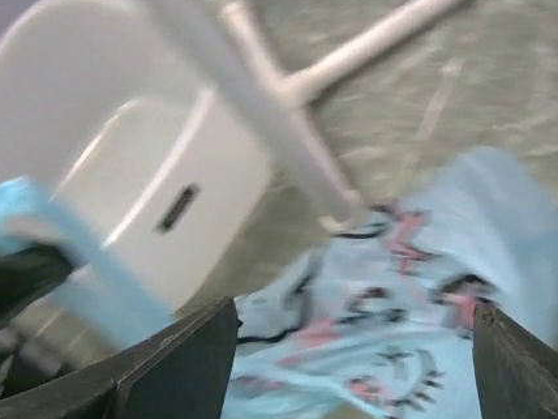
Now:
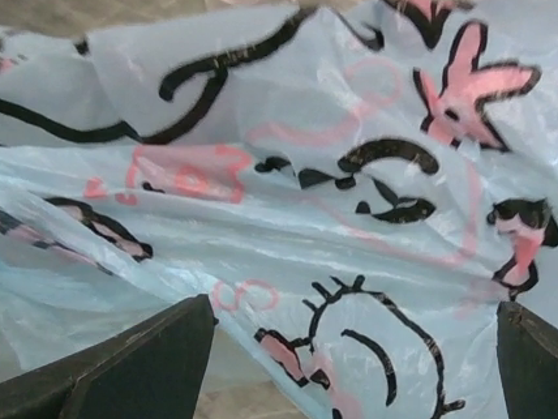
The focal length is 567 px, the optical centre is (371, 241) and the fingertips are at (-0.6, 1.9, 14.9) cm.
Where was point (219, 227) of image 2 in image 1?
[331, 354]
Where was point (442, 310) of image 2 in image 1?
[430, 346]
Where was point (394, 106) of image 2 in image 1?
[366, 271]
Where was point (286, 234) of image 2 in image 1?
[355, 346]
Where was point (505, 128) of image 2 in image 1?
[423, 246]
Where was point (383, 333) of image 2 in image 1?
[406, 370]
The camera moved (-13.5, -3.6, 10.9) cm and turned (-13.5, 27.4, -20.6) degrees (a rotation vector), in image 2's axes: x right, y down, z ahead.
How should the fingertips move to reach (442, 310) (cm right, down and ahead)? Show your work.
Same point in image 1: (430, 346)
Lens distortion: small
With the camera's turn undone = (430, 346) rotated by (13.5, -27.4, 20.6) degrees = (135, 178)
Disparity in x = 135 - 442 = -307 px
Pixels from centre = 135 - 371 = -236 px
Depth = (focal length · move right - pixels from centre · move ahead) / disparity = (567 · (-13.5) - (-236) · 10.9) / (-307) = (-7654.5 - (-2572.4)) / (-307) = -5082.1 / (-307) = 16.6 cm
Right of the camera = (x - centre x) · depth / focal length = (442 - 371) · 16.6 / 567 = 2.1 cm
Down from the camera = (y - centre y) · depth / focal length = (310 - 241) · 16.6 / 567 = 2.0 cm
Offset = (right, down, depth) - fingertips = (2.1, 2.0, 16.6) - (-0.6, 1.9, 14.9) = (2.7, 0.1, 1.7) cm
If I closed now, would that point be between the fingertips? maybe
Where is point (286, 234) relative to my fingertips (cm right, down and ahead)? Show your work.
Same point in image 1: (355, 346)
Lens distortion: small
With the camera's turn undone = (355, 346) rotated by (13.5, -27.4, 20.6) degrees = (46, 149)
Disparity in x = 46 - 286 = -240 px
Pixels from centre = 46 - 371 = -325 px
Depth = (focal length · move right - pixels from centre · move ahead) / disparity = (567 · (-13.5) - (-325) · 10.9) / (-240) = (-7654.5 - (-3542.5)) / (-240) = -4112 / (-240) = 17.1 cm
Right of the camera = (x - centre x) · depth / focal length = (286 - 371) · 17.1 / 567 = -2.6 cm
Down from the camera = (y - centre y) · depth / focal length = (234 - 241) · 17.1 / 567 = -0.2 cm
Offset = (right, down, depth) - fingertips = (-2.6, -0.2, 17.1) - (-0.6, 1.9, 14.9) = (-2.0, -2.1, 2.2) cm
If I closed now, would that point be between the fingertips? no
